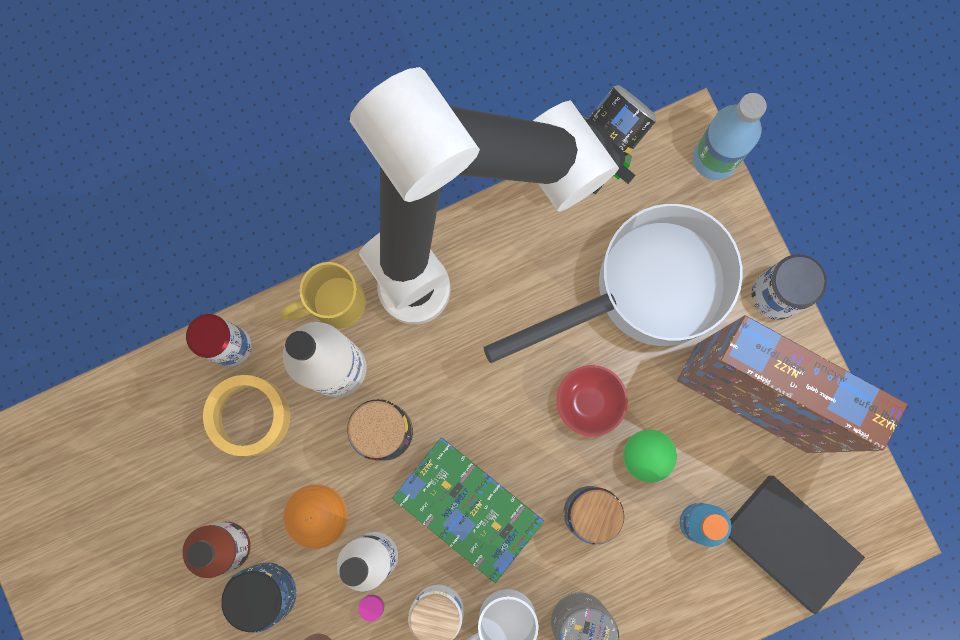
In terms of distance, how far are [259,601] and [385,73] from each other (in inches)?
45.93

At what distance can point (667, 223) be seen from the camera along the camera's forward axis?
1557 mm

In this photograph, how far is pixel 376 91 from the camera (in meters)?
0.897

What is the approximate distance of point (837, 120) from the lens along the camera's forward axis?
7.316 ft

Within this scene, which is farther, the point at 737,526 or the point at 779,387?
the point at 737,526

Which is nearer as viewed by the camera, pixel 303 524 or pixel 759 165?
pixel 303 524

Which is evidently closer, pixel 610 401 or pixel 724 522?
pixel 724 522

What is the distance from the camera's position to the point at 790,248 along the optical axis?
2202 millimetres

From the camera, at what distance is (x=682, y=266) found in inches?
61.00

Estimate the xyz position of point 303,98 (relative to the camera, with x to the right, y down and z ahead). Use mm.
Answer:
(-334, -419, 2248)

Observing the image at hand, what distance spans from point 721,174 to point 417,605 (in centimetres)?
66.5

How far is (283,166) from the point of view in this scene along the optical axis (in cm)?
223.3

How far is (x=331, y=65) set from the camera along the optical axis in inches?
88.78

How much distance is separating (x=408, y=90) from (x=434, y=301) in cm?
63.6

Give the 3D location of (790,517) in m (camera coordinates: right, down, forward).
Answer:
(0.388, 0.247, 1.485)

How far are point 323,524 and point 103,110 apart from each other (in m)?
1.154

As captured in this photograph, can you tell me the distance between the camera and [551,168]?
1060 mm
